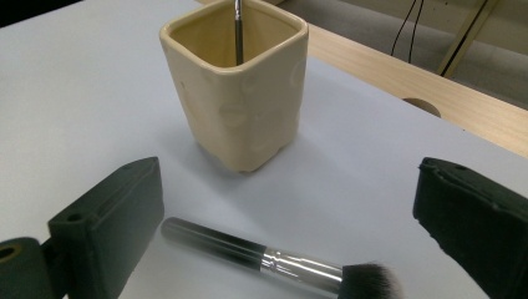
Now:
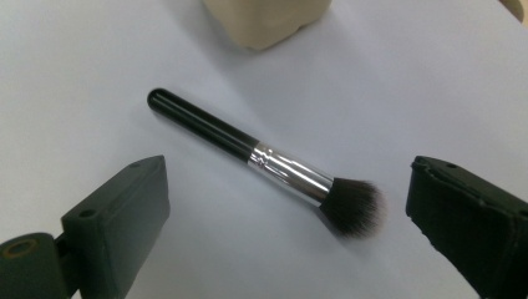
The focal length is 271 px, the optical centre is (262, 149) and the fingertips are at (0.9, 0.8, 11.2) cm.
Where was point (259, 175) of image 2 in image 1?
[271, 281]
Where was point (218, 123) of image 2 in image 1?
[226, 238]
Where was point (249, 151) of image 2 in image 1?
[259, 257]
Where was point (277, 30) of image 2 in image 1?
[262, 153]
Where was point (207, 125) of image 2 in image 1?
[216, 241]
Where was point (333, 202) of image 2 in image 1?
[347, 289]
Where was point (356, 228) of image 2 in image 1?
out of view
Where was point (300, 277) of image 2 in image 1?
out of view
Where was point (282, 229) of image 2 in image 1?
out of view
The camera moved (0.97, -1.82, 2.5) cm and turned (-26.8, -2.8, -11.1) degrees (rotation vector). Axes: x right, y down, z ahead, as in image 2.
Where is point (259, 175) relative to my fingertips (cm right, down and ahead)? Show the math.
Same point in image 1: (271, 281)
Lens distortion: small
Without the rotation = (271, 281) rotated by (26.8, 2.8, 11.1) degrees = (271, 146)
Parallax in y = 146 - 175 = -29 px
Pixels from centre = 146 - 149 = -3 px
Depth = (focal length * move down - pixels from centre * move ahead) / parallax = (271 * (-1.82) - (-3) * 2.5) / (-29) = (-493.22 - (-7.5)) / (-29) = -485.72 / (-29) = 16.7 cm
Right of the camera = (x - centre x) * depth / focal length = (259 - 262) * 16.7 / 271 = -0.2 cm
Down from the camera = (y - centre y) * depth / focal length = (175 - 149) * 16.7 / 271 = 1.6 cm
From the fingertips = (right, down, depth) - fingertips = (-0.2, 1.6, 16.7) - (0.9, 0.8, 11.2) = (-1.1, 0.8, 5.5) cm
Would closing now pinch that exact spot? no
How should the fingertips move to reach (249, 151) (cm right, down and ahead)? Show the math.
Same point in image 1: (259, 257)
Lens distortion: small
Without the rotation = (259, 257) rotated by (26.8, 2.8, 11.1) degrees = (265, 125)
Parallax in y = 125 - 151 = -26 px
Pixels from centre = 125 - 149 = -24 px
Depth = (focal length * move down - pixels from centre * move ahead) / parallax = (271 * (-1.82) - (-24) * 2.5) / (-26) = (-493.22 - (-60)) / (-26) = -433.22 / (-26) = 16.7 cm
Right of the camera = (x - centre x) * depth / focal length = (249 - 262) * 16.7 / 271 = -0.8 cm
Down from the camera = (y - centre y) * depth / focal length = (151 - 149) * 16.7 / 271 = 0.1 cm
From the fingertips = (right, down, depth) - fingertips = (-0.8, 0.1, 16.7) - (0.9, 0.8, 11.2) = (-1.7, -0.7, 5.5) cm
Would closing now pinch that exact spot? no
